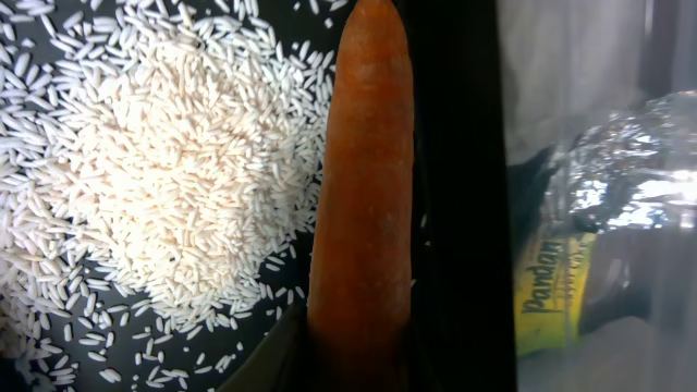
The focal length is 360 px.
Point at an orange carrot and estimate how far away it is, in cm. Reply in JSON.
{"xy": [359, 299], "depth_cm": 7.9}
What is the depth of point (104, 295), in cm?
12.7
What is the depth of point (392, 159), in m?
0.09
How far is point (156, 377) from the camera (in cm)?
14.1
